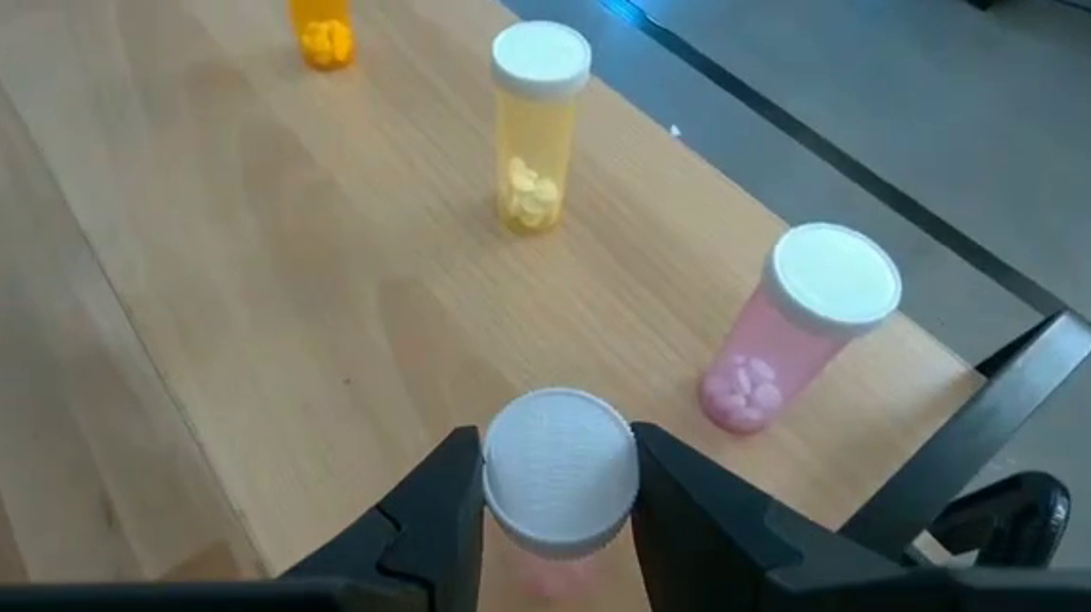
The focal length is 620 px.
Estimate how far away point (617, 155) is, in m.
0.240
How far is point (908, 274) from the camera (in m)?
1.479
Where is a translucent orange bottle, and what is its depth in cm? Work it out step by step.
Position in the image: (332, 37)
Opposite edges: (297, 35), (353, 35)
Span in the image = 353 - 297 = 56 px
Physical span: about 2.2 cm
Depth = focal length * physical span / span in the image = 620 * 2.2 / 56 = 24.4 cm
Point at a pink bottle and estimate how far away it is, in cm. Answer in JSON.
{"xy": [825, 295], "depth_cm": 12.3}
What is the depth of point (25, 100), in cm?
24.4
